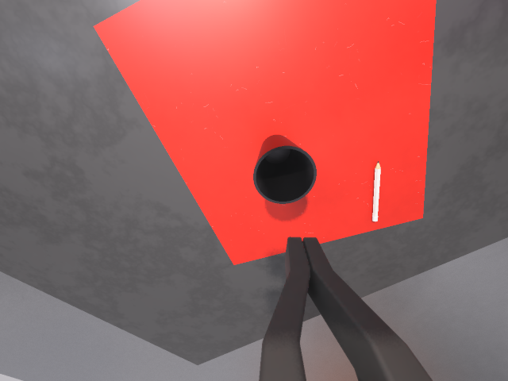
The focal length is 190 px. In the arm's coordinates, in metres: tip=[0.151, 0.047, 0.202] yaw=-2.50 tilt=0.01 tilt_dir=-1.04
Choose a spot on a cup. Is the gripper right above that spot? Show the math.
Cup: pixel (283, 171)
Where the gripper would land: (274, 154)
Error right in the image ≈ 0.012 m
Error up in the image ≈ -0.015 m
Image right, in the arm's axes = (cos(yaw), sin(yaw)) = (cos(-2.50), sin(-2.50)) = (-0.801, -0.598)
Image up, in the arm's axes = (-sin(yaw), cos(yaw)) = (0.598, -0.801)
Move = error right × image right + error up × image up = 0.012 × (-0.801, -0.598) + (-0.015) × (0.598, -0.801) = (-0.019, 0.005) m
New position = tip + move = (0.151, 0.047) + (-0.019, 0.005) = (0.132, 0.052) m
Length of the move = √((-0.019)² + 0.005²) = 0.01965 m
Lined up (within 0.02 m)? 0.01965 < 0.02, so yes
